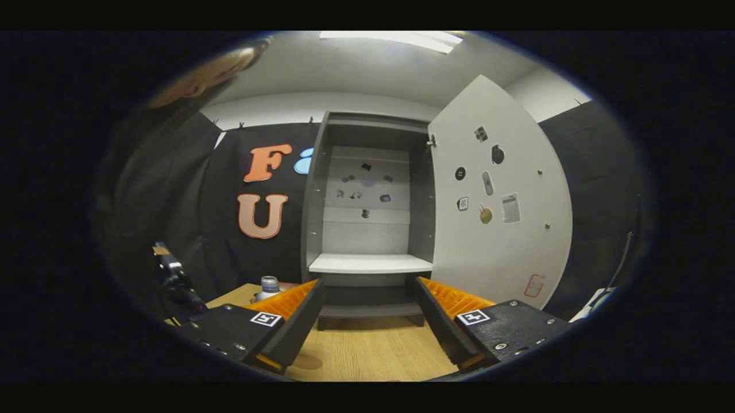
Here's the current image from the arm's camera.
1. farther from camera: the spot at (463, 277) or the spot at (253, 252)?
the spot at (253, 252)
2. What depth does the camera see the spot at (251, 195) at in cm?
about 88.9 cm
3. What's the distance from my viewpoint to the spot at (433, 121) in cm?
about 54.4 cm
